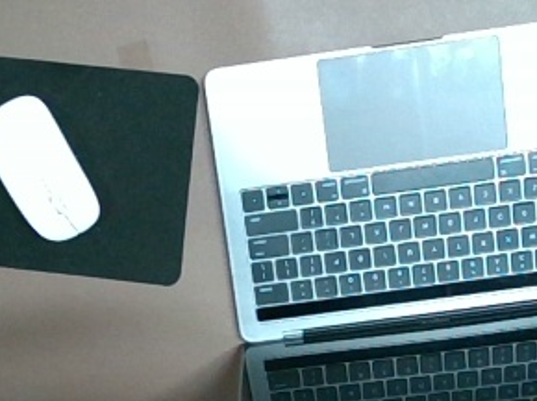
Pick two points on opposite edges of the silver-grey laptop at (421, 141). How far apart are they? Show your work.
Physical size ≈ 20.5 cm
Edge pixels: (408, 45), (446, 312)
Size in the image = √((446 − 408)² + (312 − 45)²) = 270 px
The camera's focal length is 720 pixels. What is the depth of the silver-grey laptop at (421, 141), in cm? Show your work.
Depth = focal length × physical size / size in the image = 720 × 20.5 / 270 = 54.7 cm
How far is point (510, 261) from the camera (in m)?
0.550
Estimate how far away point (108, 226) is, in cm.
56.2
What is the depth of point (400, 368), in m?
0.482
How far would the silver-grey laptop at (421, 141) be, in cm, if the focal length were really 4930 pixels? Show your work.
Depth = focal length × physical size / size in the image = 4930 × 20.5 / 270 = 374.3 cm
